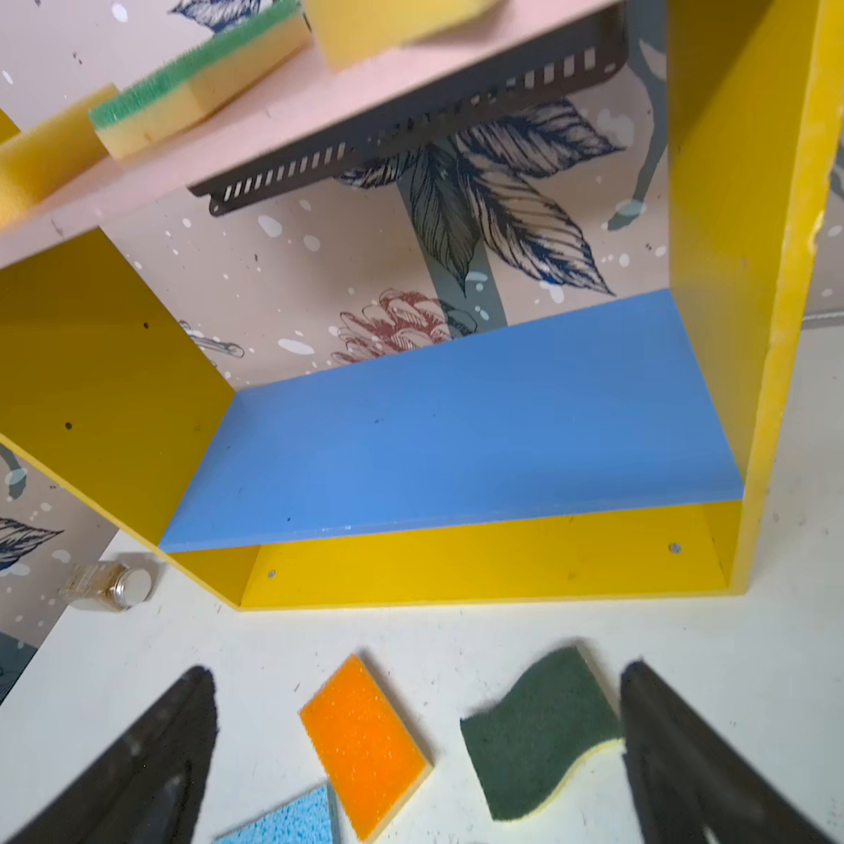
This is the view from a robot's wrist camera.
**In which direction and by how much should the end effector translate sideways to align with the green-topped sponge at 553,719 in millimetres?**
Right 103 mm.

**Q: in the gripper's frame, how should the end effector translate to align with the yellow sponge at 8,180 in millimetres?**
Left 211 mm; up 79 mm.

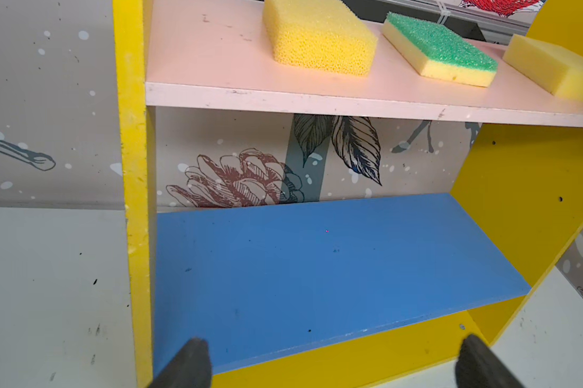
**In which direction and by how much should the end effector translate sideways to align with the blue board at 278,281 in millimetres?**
Left 58 mm.

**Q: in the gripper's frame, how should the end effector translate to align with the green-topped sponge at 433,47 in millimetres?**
Right 88 mm; up 24 mm.

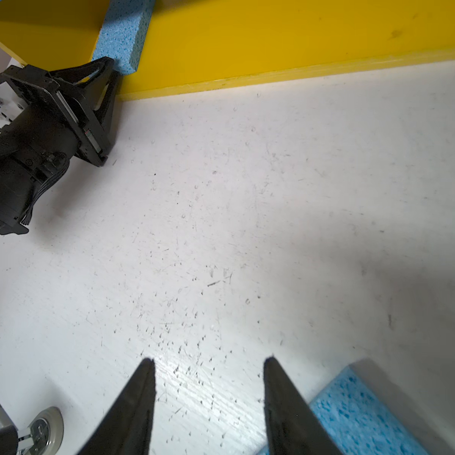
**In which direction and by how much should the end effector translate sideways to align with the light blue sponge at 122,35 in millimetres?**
Left 104 mm.

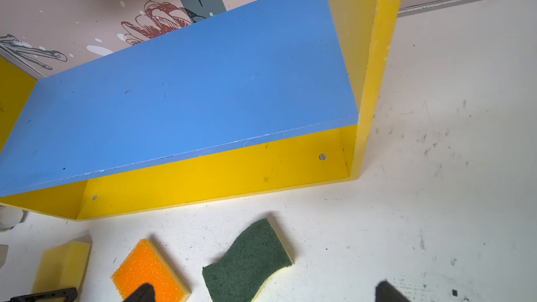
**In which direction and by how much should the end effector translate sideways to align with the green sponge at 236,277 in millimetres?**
Left 34 mm.

